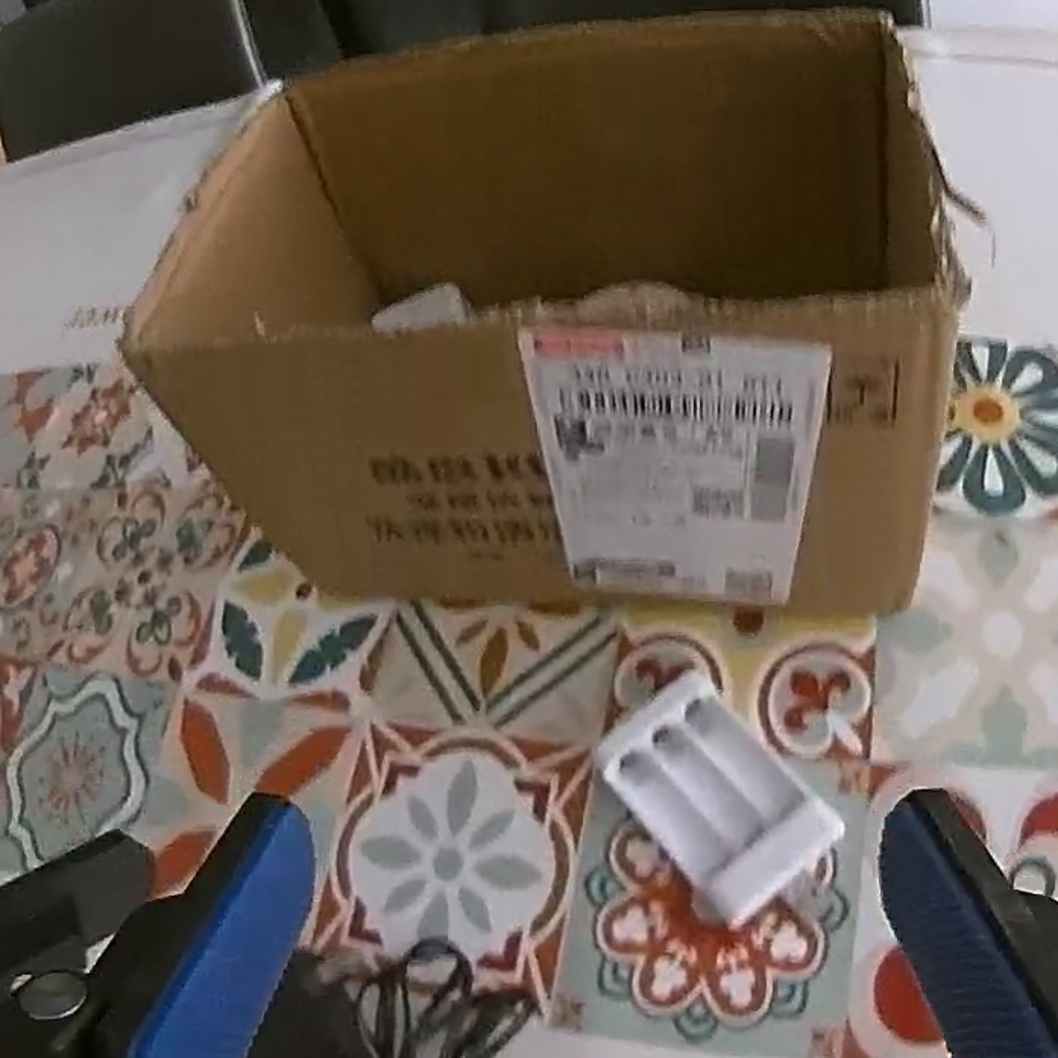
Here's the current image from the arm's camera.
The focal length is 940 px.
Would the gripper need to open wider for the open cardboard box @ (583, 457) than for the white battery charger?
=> yes
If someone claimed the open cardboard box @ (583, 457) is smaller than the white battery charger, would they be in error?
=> yes
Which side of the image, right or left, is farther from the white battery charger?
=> left
